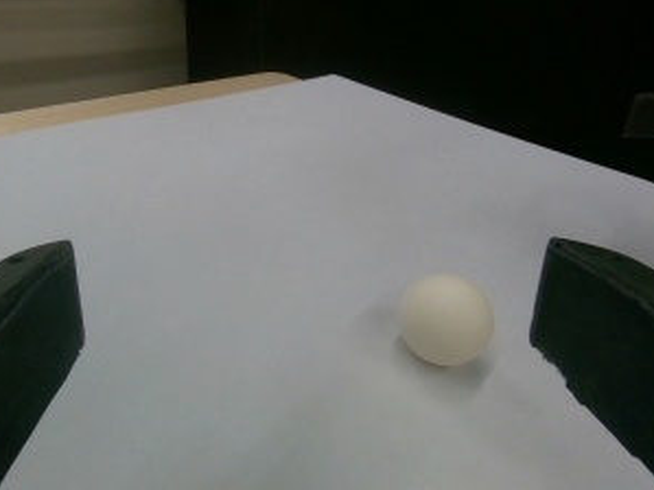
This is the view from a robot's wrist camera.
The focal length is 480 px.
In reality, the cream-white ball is 4 centimeters wide.
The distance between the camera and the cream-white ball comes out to 20 centimeters.
